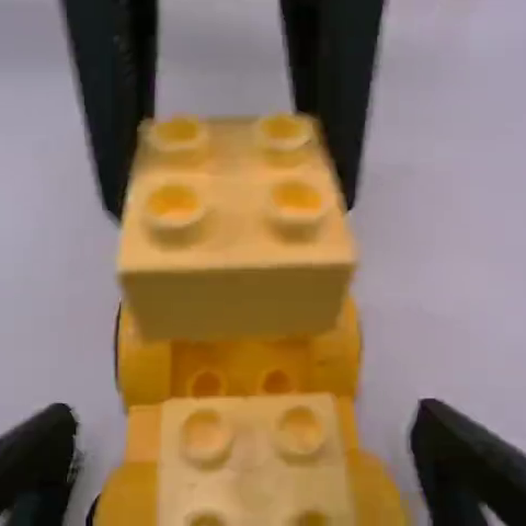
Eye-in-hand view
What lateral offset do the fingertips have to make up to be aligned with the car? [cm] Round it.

Around 2 cm to the left.

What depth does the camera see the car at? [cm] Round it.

Maybe 8 cm.

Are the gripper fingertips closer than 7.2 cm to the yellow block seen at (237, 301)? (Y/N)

Y

